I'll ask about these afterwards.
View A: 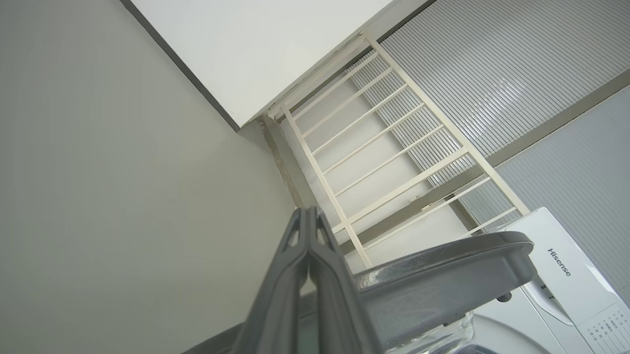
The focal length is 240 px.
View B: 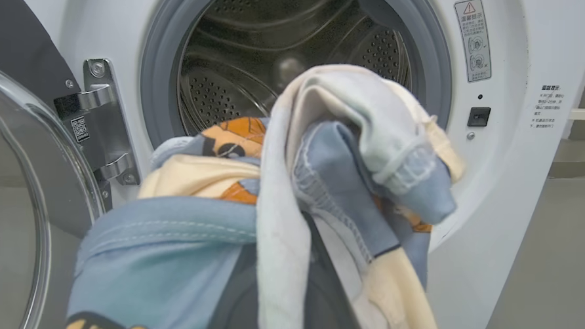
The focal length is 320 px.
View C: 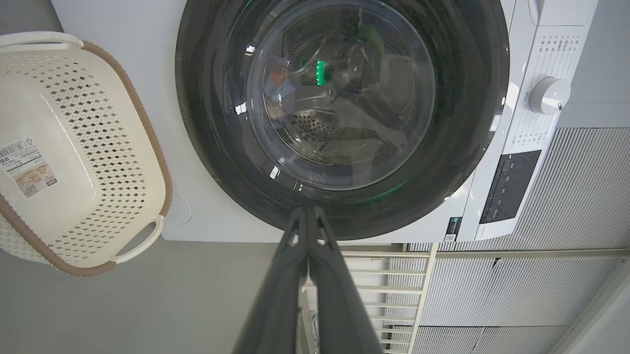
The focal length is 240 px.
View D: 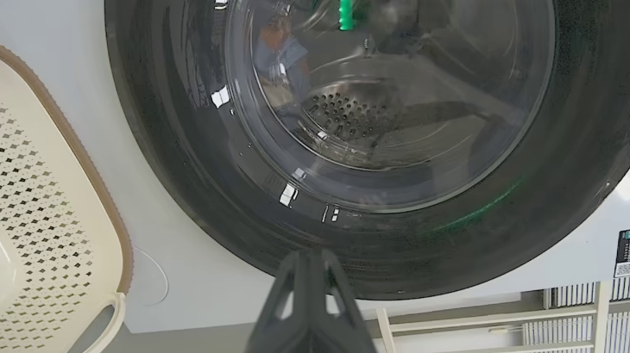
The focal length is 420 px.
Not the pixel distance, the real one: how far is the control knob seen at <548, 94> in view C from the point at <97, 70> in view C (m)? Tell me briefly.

Approximately 0.650 meters.

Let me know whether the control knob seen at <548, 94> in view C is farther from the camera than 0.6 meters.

no

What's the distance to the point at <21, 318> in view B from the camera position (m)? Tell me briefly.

About 0.229 meters.

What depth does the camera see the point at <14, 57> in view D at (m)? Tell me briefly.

About 0.377 meters from the camera.

